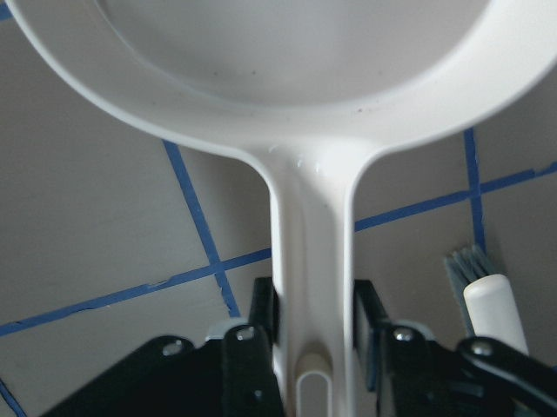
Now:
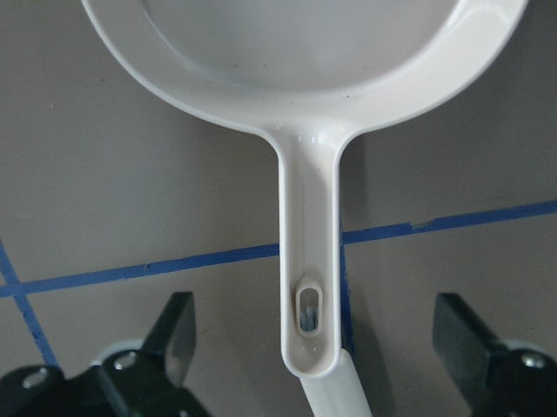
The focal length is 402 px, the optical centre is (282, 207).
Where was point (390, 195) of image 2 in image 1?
[513, 150]
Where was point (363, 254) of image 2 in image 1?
[495, 202]
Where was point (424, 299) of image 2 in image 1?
[544, 232]
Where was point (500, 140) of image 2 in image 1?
out of view
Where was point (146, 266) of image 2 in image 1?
hidden
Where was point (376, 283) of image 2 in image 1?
[506, 224]
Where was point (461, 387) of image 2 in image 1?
on the gripper
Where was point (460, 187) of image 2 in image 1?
out of view
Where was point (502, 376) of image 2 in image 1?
on the gripper
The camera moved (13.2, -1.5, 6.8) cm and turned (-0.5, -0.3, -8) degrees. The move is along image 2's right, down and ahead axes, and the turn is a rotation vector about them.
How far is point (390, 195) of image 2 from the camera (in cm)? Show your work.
In image 1: (513, 150)
Lens distortion: small
Corrected for the turn = (513, 150) rotated by (0.5, 0.3, 8) degrees = (522, 179)
Shift in x = 522 − 390 = 132 px
Pixels from centre = 522 − 282 = 240 px
Depth = (focal length × move right − pixels from centre × move ahead) / shift = (402 × 13.2 − 240 × 6.8) / 132 = (5306.4 − 1632) / 132 = 3674.4 / 132 = 27.8 cm
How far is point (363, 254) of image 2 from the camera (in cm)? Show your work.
In image 1: (495, 202)
Lens distortion: small
Corrected for the turn = (495, 202) rotated by (0.5, 0.3, 8) degrees = (497, 228)
Shift in x = 497 − 363 = 134 px
Pixels from centre = 497 − 282 = 215 px
Depth = (focal length × move right − pixels from centre × move ahead) / shift = (402 × 13.2 − 215 × 6.8) / 134 = (5306.4 − 1462) / 134 = 3844.4 / 134 = 28.7 cm
